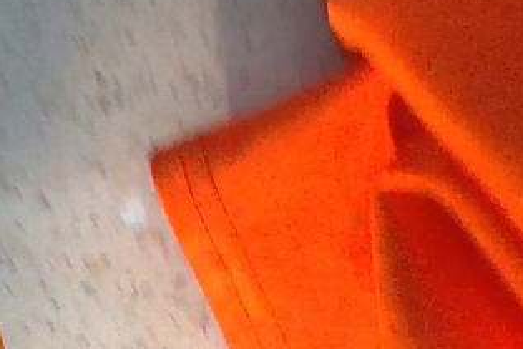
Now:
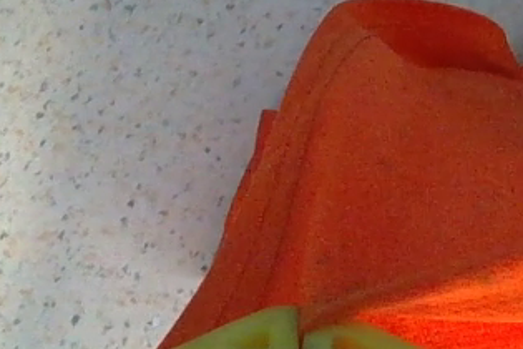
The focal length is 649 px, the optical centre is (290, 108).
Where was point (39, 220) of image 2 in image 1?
out of view
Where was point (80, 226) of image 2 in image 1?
out of view
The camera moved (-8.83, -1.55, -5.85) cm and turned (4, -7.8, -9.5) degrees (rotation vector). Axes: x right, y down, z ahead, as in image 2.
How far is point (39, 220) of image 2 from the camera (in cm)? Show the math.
Same point in image 1: out of view, so can't triangulate
Depth by eye ≈ 25.6 cm
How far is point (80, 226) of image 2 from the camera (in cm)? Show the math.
Same point in image 1: out of view, so can't triangulate
Depth by eye ≈ 25.4 cm
